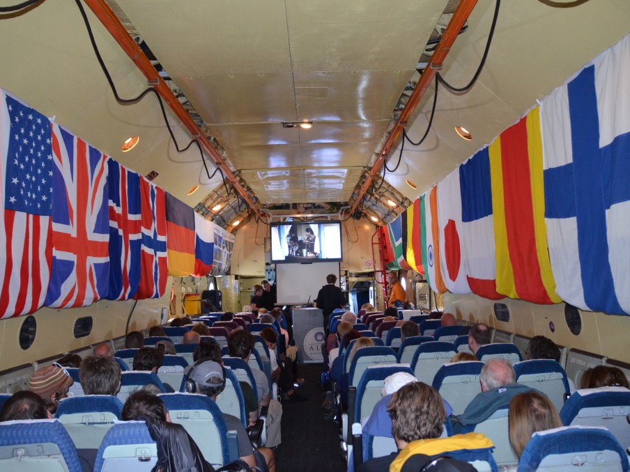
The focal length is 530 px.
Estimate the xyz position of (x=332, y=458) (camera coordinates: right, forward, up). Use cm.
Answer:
(21, 615, -259)

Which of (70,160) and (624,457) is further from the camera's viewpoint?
(70,160)

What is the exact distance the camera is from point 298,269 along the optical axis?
18.0 m

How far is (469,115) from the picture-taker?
765 cm

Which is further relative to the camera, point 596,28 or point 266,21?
point 266,21

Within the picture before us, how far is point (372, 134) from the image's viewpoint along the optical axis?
10738mm

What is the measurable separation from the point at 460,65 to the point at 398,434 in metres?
5.16

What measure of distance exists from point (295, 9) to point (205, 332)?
17.0 feet

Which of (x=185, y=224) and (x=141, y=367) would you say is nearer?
(x=141, y=367)

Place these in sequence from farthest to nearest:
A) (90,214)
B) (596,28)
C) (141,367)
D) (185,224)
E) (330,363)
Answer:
(185,224) > (330,363) > (90,214) > (141,367) > (596,28)

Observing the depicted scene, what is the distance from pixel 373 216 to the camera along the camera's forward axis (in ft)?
66.5

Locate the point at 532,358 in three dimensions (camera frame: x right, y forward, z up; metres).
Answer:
(2.32, 5.66, -1.30)

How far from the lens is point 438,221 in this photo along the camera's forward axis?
10.4 m

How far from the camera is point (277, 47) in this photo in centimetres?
640

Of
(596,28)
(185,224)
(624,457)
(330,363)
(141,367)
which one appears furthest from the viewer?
(185,224)

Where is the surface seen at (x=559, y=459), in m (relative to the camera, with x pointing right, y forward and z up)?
(1.11, 2.41, -1.02)

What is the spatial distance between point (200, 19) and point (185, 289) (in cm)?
1084

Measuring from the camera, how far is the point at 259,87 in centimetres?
774

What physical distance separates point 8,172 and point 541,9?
5199 millimetres

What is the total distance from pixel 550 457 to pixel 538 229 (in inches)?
155

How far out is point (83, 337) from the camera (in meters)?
7.89

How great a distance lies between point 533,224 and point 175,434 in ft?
16.1

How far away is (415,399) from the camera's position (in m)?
2.89
